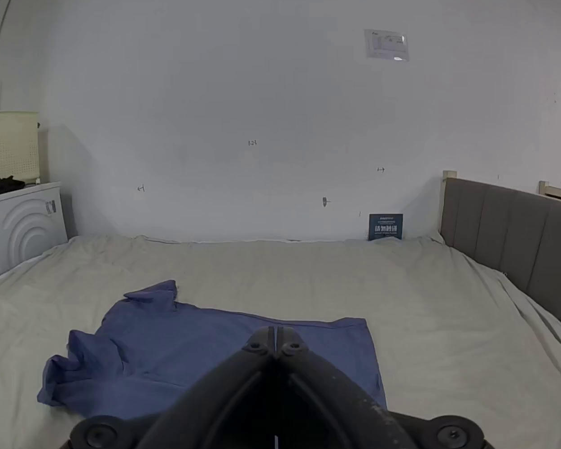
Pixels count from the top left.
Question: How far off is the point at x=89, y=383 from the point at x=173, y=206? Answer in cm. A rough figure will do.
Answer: about 104 cm

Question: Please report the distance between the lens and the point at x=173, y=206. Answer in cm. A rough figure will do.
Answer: about 126 cm

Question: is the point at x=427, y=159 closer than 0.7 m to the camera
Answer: no

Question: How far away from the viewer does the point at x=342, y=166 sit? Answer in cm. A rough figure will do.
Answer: about 115 cm

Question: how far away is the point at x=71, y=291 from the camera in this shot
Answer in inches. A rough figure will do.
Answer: about 25 in

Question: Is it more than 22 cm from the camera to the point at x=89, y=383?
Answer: yes

